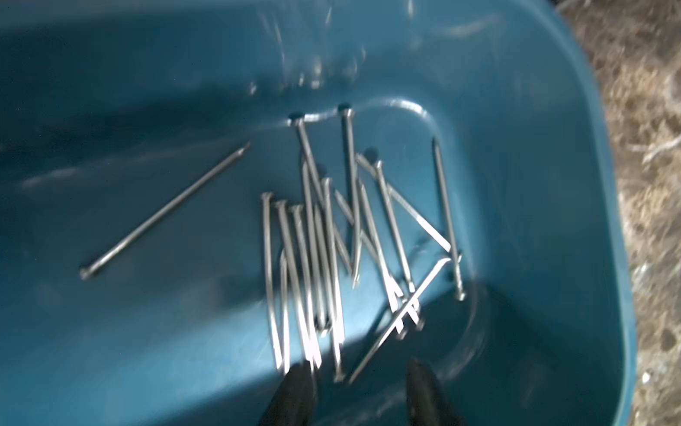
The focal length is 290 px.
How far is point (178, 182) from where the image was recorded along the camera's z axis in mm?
120

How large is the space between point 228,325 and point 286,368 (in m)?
0.03

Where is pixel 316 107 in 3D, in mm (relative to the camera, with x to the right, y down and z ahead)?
(-10, -43, 128)

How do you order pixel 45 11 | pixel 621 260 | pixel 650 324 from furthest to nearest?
pixel 650 324
pixel 621 260
pixel 45 11

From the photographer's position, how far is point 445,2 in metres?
0.08

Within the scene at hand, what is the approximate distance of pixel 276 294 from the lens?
0.427 feet

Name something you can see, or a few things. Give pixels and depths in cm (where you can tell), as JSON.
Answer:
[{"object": "storage box", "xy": [537, 93]}, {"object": "nails", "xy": [312, 250], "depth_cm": 13.1}]

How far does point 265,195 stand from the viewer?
0.13 metres

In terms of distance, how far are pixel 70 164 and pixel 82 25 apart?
0.06 metres

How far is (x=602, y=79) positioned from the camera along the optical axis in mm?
164

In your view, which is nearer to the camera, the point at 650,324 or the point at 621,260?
the point at 621,260

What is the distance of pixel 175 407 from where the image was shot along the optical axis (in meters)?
0.12

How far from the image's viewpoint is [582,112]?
83 mm

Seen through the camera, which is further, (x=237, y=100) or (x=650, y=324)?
(x=650, y=324)

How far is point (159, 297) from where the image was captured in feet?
0.40

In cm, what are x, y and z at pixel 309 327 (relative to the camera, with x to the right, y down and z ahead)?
(-1.4, 4.8, 13.3)

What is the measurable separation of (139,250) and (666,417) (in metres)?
0.34

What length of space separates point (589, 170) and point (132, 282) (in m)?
0.17
